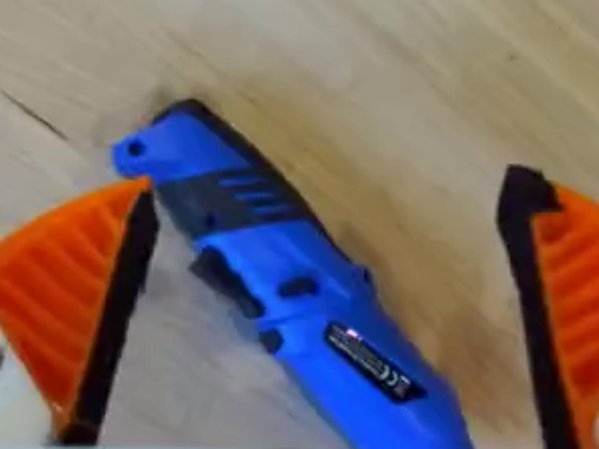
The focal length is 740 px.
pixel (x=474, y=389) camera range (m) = 0.373
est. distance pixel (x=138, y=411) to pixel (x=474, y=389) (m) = 0.165
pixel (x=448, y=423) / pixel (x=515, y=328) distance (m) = 0.095
